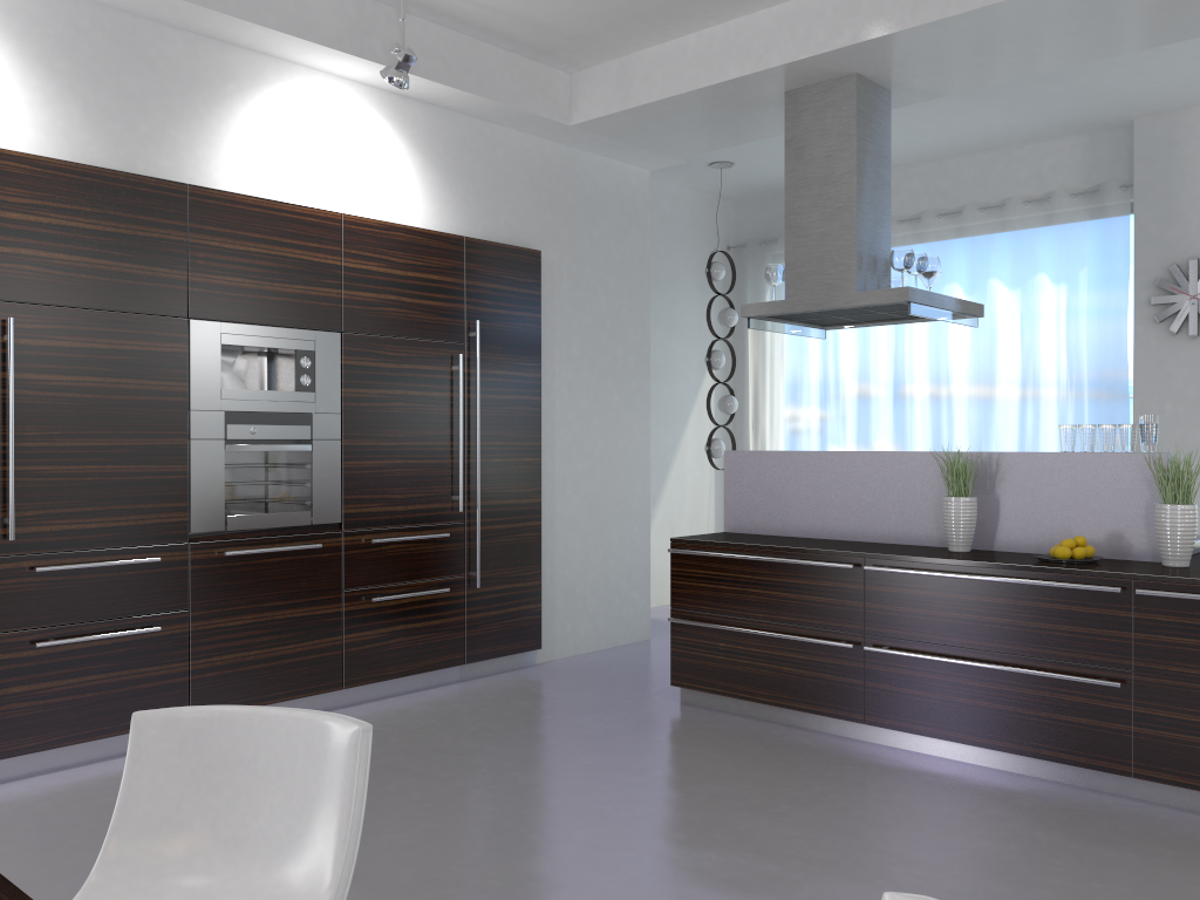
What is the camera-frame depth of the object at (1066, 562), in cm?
427.5
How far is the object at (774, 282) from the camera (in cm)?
573.6
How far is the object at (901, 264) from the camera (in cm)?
527.1
